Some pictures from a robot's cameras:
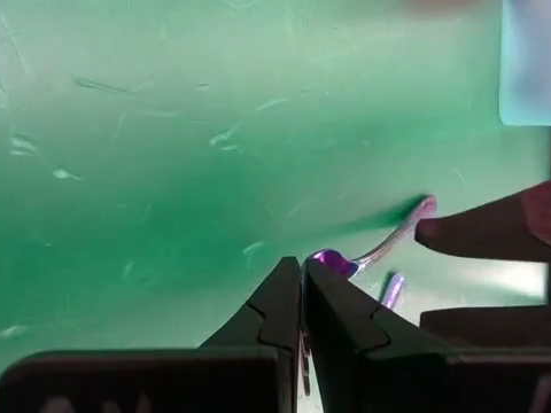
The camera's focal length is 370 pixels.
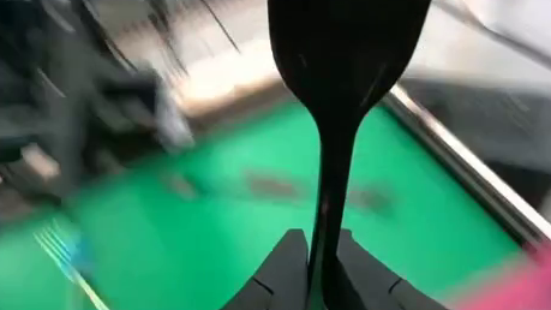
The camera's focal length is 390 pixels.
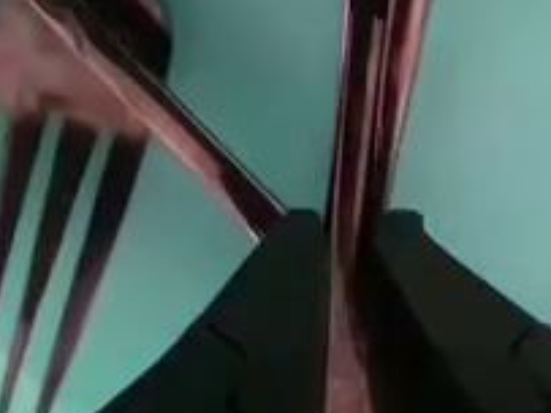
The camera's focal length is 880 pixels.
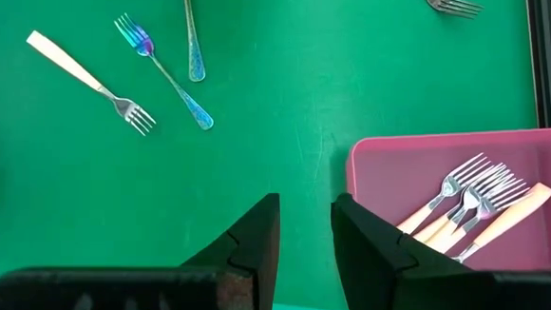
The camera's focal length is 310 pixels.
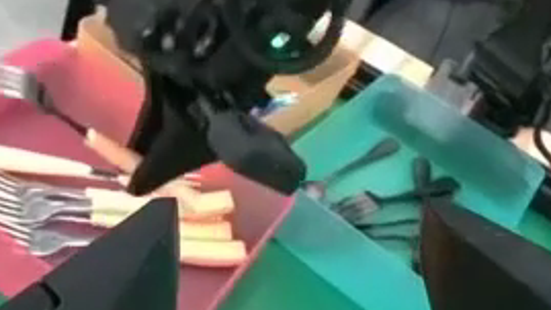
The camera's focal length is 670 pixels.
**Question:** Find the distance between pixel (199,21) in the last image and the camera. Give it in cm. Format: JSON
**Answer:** {"result_cm": 34.8}

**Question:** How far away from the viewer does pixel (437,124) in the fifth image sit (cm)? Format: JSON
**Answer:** {"result_cm": 72.1}

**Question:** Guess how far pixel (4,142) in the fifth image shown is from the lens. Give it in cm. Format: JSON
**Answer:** {"result_cm": 53.3}

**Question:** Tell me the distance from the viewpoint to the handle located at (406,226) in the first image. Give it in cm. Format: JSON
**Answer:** {"result_cm": 24.5}

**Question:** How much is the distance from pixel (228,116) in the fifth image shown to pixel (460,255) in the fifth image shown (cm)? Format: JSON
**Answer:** {"result_cm": 27.0}

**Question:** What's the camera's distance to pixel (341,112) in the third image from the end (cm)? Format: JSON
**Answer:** {"result_cm": 12.4}

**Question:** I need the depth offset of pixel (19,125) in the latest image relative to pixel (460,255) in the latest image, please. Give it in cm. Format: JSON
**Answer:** {"result_cm": 46.1}

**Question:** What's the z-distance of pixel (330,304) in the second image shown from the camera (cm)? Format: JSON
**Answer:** {"result_cm": 8.6}

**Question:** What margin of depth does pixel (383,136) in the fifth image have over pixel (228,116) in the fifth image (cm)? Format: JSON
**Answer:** {"result_cm": 37.7}

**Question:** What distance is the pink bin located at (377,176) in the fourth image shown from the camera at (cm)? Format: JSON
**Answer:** {"result_cm": 38.3}

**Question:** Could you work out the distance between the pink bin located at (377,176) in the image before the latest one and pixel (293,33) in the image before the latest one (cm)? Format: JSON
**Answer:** {"result_cm": 21.2}

